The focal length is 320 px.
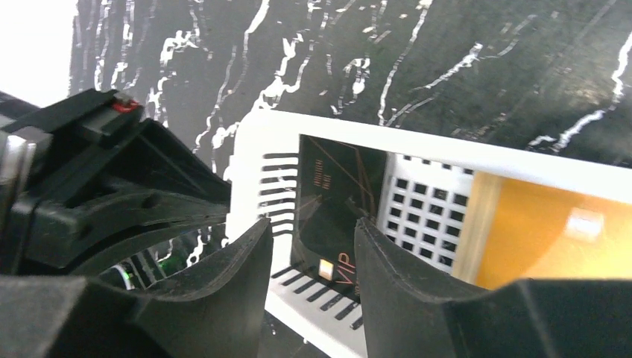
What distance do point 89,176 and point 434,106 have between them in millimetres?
147

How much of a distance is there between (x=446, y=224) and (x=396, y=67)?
0.258 feet

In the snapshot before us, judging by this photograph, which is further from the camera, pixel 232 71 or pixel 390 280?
pixel 232 71

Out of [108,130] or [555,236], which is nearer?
[555,236]

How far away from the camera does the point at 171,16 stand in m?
0.28

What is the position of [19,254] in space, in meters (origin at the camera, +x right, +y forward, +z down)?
(-0.098, 0.105, 0.024)

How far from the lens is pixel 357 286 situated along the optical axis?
0.570 ft

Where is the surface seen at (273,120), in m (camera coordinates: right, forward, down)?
(-0.021, 0.159, -0.030)

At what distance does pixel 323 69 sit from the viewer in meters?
0.19

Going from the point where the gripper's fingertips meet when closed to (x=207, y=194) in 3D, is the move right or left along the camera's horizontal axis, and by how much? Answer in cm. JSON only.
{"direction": "left", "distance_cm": 6.1}

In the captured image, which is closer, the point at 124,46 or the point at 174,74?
the point at 174,74

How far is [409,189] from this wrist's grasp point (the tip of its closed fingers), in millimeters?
49

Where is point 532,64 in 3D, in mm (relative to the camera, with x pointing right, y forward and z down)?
(83, 124, -46)

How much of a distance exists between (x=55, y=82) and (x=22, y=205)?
511 mm

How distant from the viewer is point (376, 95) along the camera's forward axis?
0.17 m

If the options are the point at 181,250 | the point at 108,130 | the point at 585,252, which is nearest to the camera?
the point at 585,252

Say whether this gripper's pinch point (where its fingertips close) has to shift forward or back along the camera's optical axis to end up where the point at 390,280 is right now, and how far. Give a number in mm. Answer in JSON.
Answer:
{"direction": "back", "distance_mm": 68}

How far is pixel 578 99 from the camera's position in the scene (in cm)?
11.6

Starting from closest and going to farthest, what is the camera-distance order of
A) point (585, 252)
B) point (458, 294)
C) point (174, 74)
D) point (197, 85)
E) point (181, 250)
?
1. point (458, 294)
2. point (585, 252)
3. point (197, 85)
4. point (174, 74)
5. point (181, 250)

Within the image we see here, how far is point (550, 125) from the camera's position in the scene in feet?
0.40

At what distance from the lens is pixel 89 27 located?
15.81 inches

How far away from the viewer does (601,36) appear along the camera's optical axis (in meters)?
0.11

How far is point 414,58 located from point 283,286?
13.9cm

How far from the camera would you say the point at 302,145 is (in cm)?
18.5

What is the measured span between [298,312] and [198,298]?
0.385ft

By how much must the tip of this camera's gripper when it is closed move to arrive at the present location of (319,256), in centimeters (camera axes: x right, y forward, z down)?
(0.3, 4.0, 2.5)

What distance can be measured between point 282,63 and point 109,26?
285mm
